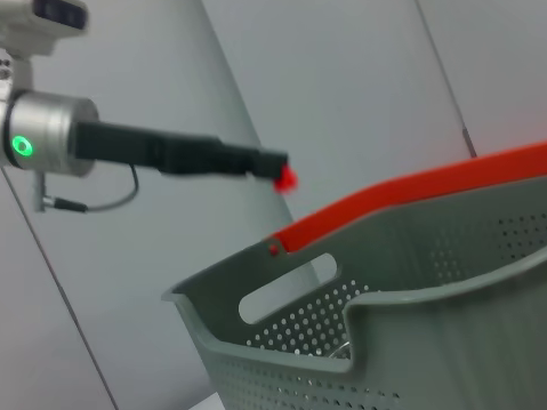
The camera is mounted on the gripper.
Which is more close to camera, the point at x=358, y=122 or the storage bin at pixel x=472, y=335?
the storage bin at pixel x=472, y=335
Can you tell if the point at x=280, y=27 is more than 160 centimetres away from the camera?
nope
